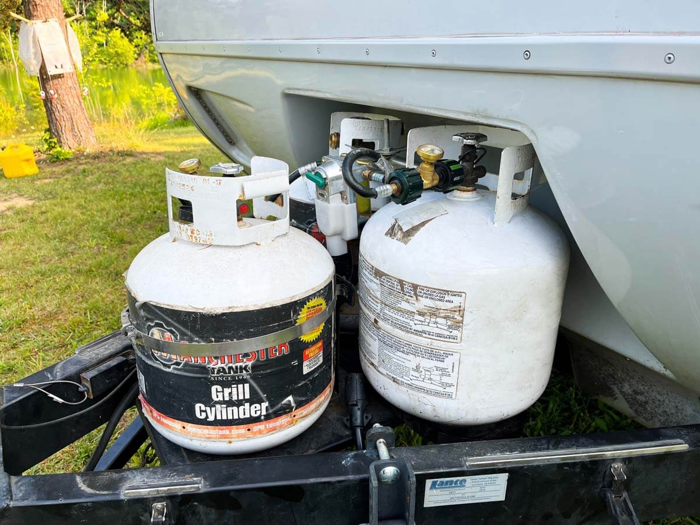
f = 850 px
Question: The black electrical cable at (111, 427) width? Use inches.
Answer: ~0.5 in

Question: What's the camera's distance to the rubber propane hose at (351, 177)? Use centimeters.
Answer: ~128.3 cm

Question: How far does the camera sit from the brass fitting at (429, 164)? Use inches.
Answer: ~49.3 in

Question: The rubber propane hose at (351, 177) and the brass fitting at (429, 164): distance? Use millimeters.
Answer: ~120 mm

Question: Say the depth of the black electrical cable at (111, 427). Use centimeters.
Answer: ~137.9 cm

